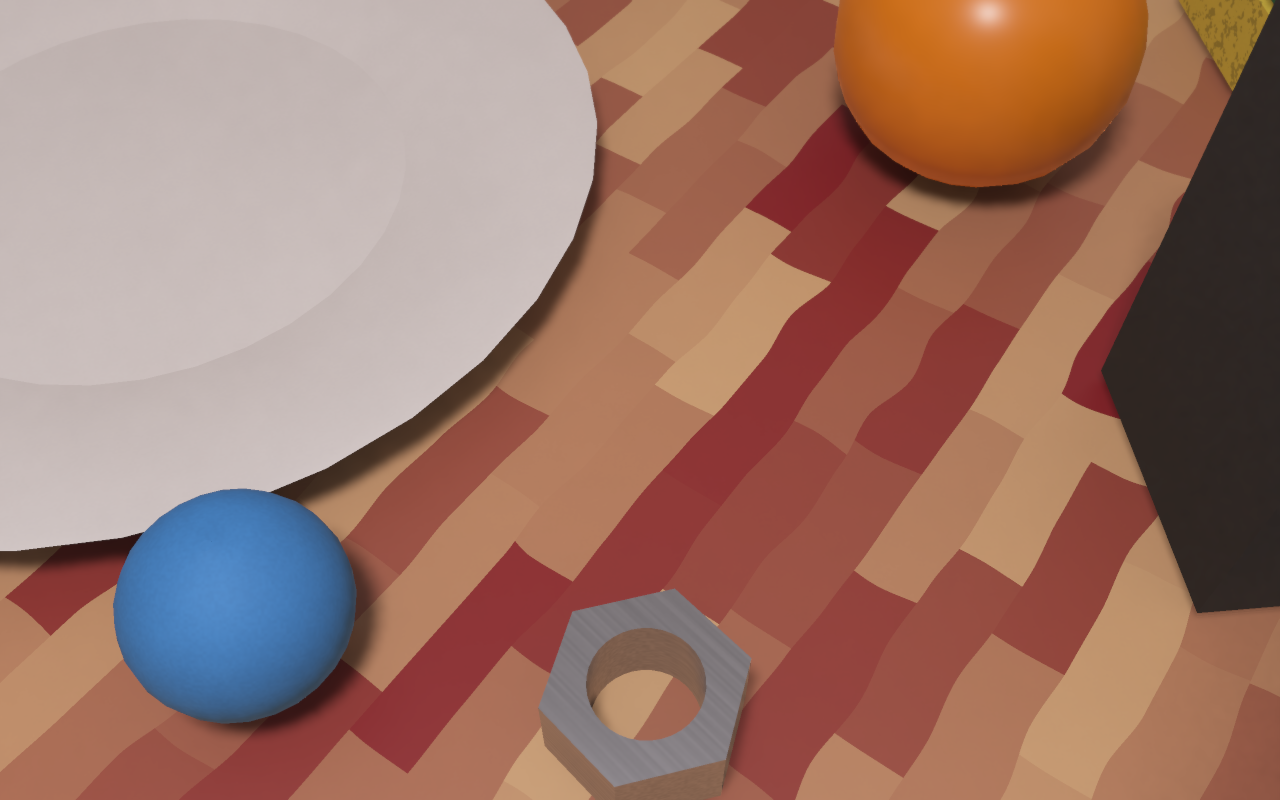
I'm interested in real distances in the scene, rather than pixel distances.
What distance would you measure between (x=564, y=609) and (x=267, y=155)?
0.145 m

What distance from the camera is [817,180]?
1.007 feet

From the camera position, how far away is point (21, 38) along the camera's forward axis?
0.332 meters

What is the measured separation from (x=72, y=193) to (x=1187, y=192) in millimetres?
247

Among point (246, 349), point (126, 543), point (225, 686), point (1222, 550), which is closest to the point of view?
point (225, 686)

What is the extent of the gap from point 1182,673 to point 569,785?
0.373 feet

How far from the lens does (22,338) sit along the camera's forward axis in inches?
10.71

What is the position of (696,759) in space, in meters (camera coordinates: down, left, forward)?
(0.058, -0.009, 0.201)

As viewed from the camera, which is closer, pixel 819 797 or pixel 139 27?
pixel 819 797

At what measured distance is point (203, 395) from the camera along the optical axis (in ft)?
0.843

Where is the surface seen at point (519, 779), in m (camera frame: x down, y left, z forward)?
(0.066, 0.021, 0.217)

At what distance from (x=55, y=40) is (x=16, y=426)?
0.135 m

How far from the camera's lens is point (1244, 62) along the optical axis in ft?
1.040

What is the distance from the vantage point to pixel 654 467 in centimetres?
25.6

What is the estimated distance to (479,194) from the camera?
11.37 inches

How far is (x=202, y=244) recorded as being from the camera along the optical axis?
289 millimetres

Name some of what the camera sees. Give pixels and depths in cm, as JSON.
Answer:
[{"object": "nut", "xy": [638, 646], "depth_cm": 22.1}]

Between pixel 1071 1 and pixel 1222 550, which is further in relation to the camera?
pixel 1071 1
